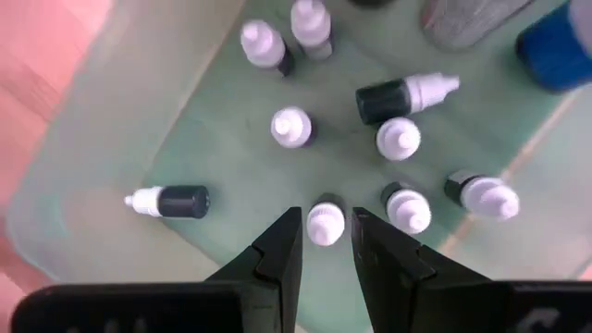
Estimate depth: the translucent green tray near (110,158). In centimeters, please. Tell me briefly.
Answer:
19.2 cm from the camera.
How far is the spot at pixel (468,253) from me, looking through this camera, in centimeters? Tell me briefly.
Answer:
It's roughly 16.0 cm from the lens.
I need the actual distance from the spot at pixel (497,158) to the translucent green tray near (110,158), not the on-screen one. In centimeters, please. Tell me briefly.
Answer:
~22.8 cm
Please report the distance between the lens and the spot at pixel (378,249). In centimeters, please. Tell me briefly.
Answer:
It's 7.6 cm away.
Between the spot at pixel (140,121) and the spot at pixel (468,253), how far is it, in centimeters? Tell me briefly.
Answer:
20.7 cm
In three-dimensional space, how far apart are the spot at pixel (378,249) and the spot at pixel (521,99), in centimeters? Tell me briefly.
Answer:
It's about 13.0 cm.
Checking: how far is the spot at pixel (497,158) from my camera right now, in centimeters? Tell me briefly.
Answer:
It's about 15.4 cm away.
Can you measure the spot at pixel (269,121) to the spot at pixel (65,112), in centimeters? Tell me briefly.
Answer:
I get 13.9 cm.
